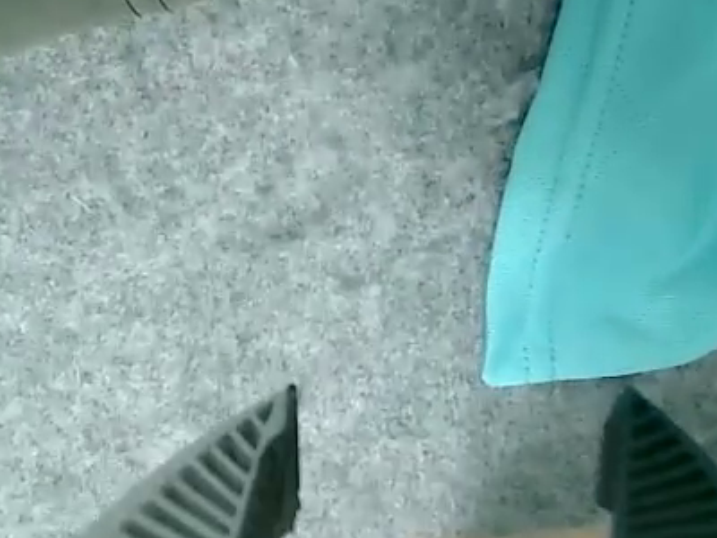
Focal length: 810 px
Prompt: What's the depth of the spot at pixel (698, 268) in this frame? Reply in plain English.
Response: The spot at pixel (698, 268) sits about 0.183 m away.

Prompt: What's the depth of the spot at pixel (673, 242) in this frame? Reply in plain English.
Response: The spot at pixel (673, 242) sits about 0.181 m away.

Prompt: What's the depth of the spot at pixel (511, 106) in this frame? Reply in plain English.
Response: The spot at pixel (511, 106) sits about 0.184 m away.

Prompt: What's the depth of the spot at pixel (692, 133) in this frame? Reply in plain English.
Response: The spot at pixel (692, 133) sits about 0.176 m away.

